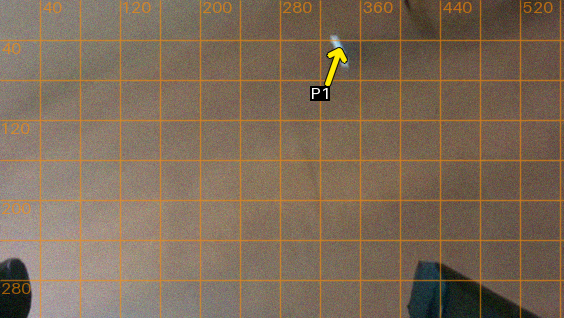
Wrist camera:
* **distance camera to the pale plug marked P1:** 0.39 m
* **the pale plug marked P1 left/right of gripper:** Right
